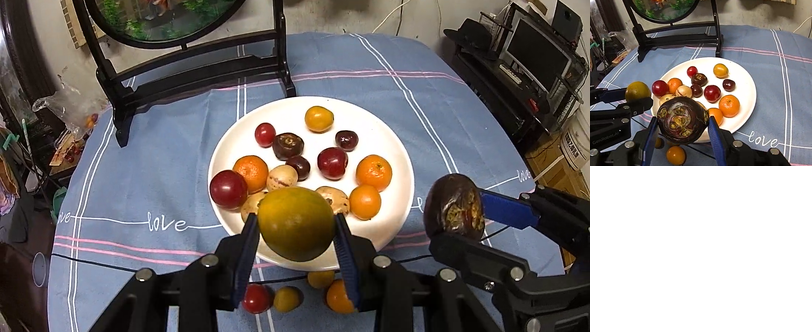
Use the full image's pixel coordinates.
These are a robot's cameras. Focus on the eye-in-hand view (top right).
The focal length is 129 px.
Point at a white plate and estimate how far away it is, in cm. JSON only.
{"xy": [749, 86], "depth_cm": 27.7}
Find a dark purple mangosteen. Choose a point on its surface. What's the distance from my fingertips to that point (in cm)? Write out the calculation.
Where the fingertips would meet: at (685, 122), depth ≈ 12.9 cm
Dark purple mangosteen: at (683, 120), depth ≈ 10.5 cm
Forward = object depth − fingertip depth = 10.5 − 12.9 = -2.4 cm
Right of the fingertips ≈ -0.2 cm
Down from the fingertips ≈ -0.9 cm
Distance = √(forward² + right² + down²) = √((-2.4)² + (-0.2)² + (-0.9)²) = 2.6 cm
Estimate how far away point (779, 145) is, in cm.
18.1
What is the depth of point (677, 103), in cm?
11.2
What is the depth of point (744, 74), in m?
0.302
